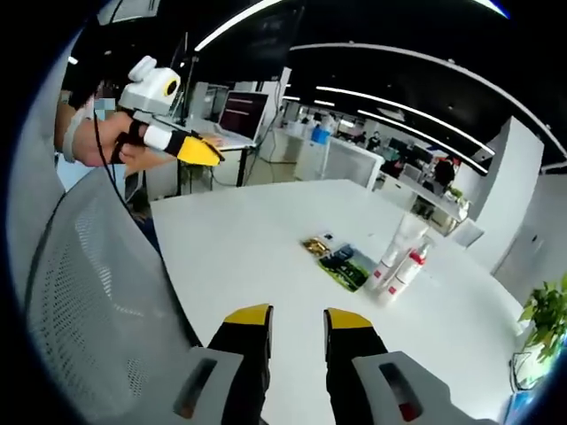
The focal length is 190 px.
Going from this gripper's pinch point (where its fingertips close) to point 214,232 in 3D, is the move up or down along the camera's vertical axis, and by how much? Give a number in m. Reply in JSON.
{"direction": "up", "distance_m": 0.029}

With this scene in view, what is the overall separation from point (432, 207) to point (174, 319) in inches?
167.55

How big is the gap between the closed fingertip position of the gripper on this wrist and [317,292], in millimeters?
234

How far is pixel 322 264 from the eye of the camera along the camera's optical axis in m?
0.417

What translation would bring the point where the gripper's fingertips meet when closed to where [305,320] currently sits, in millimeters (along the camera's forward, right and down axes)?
(157, 5, 110)

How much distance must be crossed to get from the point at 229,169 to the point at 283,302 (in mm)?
2046

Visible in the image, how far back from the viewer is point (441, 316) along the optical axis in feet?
1.089

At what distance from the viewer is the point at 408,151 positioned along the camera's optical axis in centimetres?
428.5

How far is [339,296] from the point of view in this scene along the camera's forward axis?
0.348 m

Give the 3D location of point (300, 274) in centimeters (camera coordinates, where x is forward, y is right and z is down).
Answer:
(37.6, 1.1, 11.0)

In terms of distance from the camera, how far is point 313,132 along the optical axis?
296.1cm

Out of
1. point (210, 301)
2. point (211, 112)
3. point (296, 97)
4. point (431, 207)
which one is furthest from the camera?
point (296, 97)

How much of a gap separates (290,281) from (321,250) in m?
0.140

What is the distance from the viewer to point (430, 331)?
0.288 meters

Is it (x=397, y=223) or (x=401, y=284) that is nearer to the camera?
(x=401, y=284)

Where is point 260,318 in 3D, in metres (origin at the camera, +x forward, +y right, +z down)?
(0.092, -0.019, 0.053)

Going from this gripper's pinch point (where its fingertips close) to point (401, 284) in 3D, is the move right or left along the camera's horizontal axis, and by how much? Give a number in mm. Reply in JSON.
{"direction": "right", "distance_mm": 193}

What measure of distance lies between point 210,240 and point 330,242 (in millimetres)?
309

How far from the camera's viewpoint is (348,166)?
1290mm

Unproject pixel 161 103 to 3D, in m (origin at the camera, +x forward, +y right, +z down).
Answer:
(0.154, -0.168, -0.149)

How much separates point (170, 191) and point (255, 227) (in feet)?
5.345

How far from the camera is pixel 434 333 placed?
284 millimetres

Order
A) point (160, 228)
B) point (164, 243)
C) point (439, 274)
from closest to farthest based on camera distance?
point (164, 243) → point (160, 228) → point (439, 274)

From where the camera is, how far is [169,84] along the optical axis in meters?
0.145

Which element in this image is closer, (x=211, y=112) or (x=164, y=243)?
(x=164, y=243)

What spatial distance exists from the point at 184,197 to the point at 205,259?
28.2 cm
